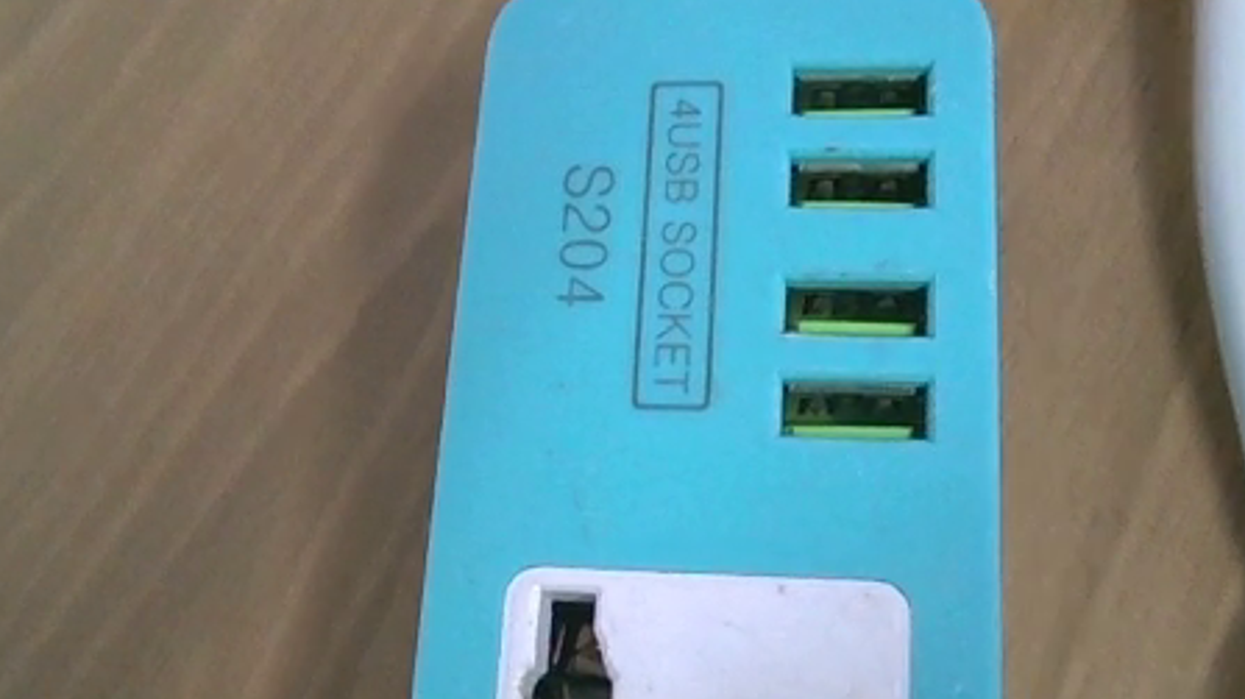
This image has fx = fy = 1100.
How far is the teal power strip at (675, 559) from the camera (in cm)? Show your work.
True size ≈ 4.8 cm
Opposite edges: (430, 559), (998, 559)
Size in the image = 998 − 430 = 568 px
Distance = focal length × true size / size in the image = 1100 × 4.8 / 568 = 9.3 cm
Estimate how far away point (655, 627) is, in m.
0.09
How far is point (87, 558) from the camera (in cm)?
12.9
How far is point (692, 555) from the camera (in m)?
0.09
